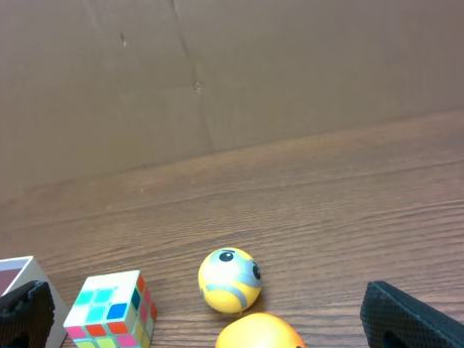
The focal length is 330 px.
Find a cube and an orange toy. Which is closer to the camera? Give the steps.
Cube: at (110, 321), depth: about 26.2 cm
Orange toy: at (258, 339), depth: about 21.1 cm
Depths: 21.1 < 26.2
Closer to the camera: orange toy
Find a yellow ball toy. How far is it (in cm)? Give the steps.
Position in the image: (229, 270)
Opposite edges: (229, 247), (229, 313)
Span in the image = 313 - 247 = 66 px
Real span: about 5.6 cm
Depth = focal length * real span / span in the image = 330 * 5.6 / 66 = 28.0 cm
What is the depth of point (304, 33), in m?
0.515
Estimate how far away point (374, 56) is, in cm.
51.7
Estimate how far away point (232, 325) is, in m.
0.235
